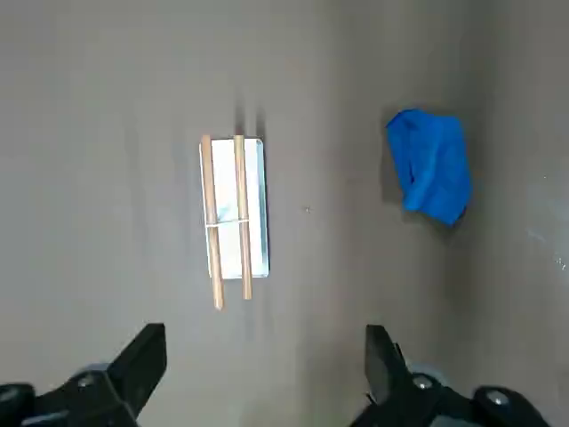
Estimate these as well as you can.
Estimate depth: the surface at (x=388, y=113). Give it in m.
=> 0.568 m
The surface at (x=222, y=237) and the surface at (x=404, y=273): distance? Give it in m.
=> 0.325 m
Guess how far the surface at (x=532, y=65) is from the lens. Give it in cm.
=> 55.7 cm
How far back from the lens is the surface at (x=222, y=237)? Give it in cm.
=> 57.5 cm
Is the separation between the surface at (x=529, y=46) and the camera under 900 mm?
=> yes
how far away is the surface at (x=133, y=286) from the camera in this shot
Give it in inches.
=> 24.2 in
